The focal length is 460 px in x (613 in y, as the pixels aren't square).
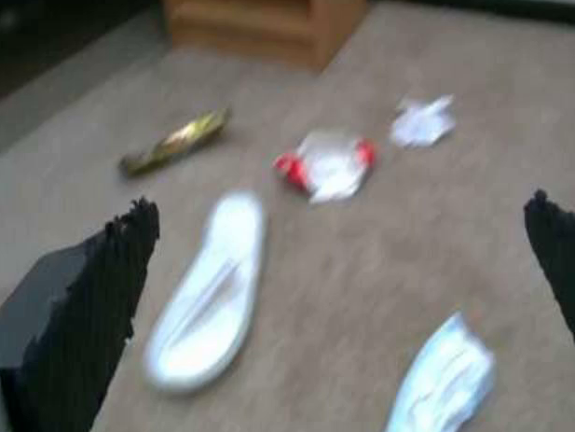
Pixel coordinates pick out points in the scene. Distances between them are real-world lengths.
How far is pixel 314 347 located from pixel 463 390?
0.160 m

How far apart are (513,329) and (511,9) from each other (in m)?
0.811

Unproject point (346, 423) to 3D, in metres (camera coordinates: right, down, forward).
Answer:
(0.059, 0.153, 0.442)

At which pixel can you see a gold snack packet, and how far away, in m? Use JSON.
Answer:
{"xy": [176, 141], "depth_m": 0.784}

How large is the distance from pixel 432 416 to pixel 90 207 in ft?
1.812

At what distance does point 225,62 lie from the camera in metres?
1.035

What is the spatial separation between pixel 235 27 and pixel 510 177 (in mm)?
640

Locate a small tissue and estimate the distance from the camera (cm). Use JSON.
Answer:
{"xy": [420, 123], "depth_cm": 78.7}

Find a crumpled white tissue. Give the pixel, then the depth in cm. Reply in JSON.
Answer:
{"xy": [436, 402], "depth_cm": 42.3}

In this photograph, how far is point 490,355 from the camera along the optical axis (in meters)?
0.478

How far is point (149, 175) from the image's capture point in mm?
759

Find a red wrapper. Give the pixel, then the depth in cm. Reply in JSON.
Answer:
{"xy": [325, 165], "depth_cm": 69.6}

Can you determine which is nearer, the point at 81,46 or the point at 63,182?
the point at 63,182

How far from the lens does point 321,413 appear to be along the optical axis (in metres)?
0.451

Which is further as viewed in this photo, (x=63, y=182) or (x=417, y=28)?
(x=417, y=28)

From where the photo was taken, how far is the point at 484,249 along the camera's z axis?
0.584 metres

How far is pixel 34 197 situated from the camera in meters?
0.743

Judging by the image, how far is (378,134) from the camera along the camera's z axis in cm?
79.2

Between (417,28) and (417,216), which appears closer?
(417,216)

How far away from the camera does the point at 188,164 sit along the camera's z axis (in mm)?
775

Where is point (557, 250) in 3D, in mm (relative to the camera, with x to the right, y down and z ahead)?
(66, 6, 107)
